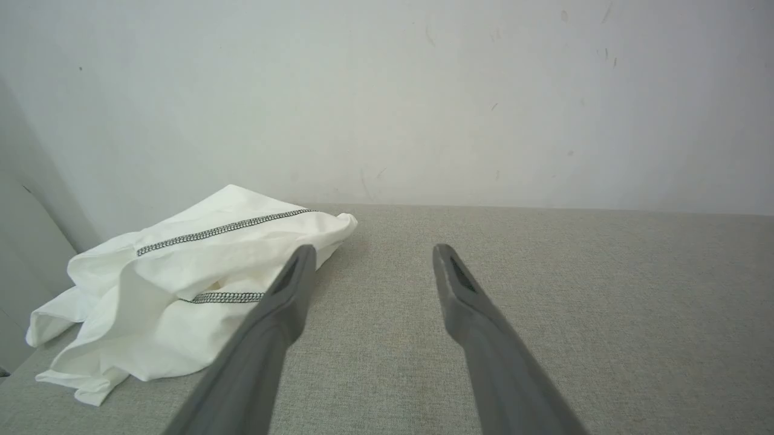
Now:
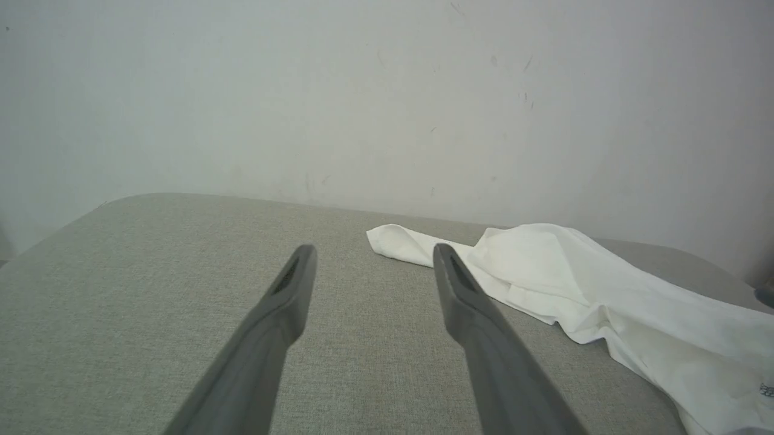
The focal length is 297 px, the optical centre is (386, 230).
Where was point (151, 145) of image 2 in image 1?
[215, 161]
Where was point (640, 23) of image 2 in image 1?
out of view
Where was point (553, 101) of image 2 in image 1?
[640, 50]
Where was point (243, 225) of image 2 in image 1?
hidden
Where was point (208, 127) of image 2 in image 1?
[263, 136]
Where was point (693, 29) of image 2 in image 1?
out of view
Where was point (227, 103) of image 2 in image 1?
[277, 110]
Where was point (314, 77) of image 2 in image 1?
[359, 69]
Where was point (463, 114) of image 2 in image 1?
[528, 82]
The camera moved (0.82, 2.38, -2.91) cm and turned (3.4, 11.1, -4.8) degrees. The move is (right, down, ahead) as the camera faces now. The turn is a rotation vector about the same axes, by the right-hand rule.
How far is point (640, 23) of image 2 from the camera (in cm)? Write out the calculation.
Same point in image 1: out of view, so can't triangulate
Depth by eye ≈ 50.0 cm
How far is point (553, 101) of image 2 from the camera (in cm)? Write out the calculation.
Same point in image 1: (640, 50)
Lens distortion: too large to triangulate
Depth by eye ≈ 56.2 cm
